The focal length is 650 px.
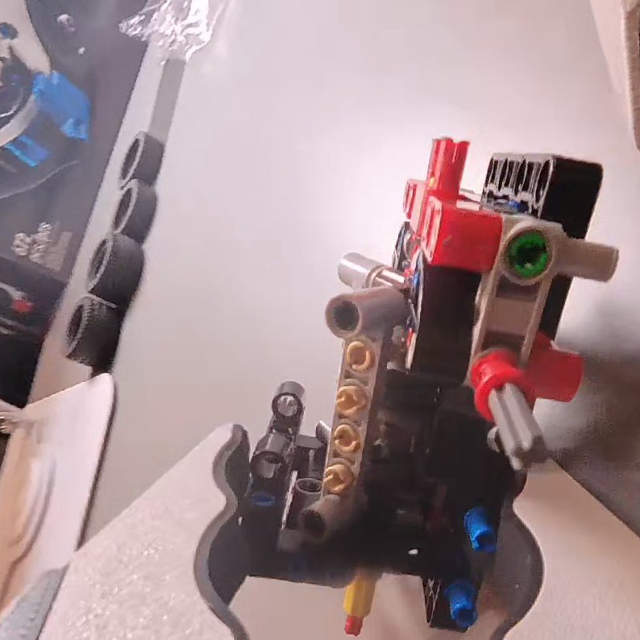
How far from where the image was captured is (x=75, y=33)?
61.5 centimetres

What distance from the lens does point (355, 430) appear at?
116 mm

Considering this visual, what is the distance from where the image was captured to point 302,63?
1.198ft

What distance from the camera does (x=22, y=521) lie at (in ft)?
1.427

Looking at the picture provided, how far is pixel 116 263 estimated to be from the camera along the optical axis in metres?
0.442
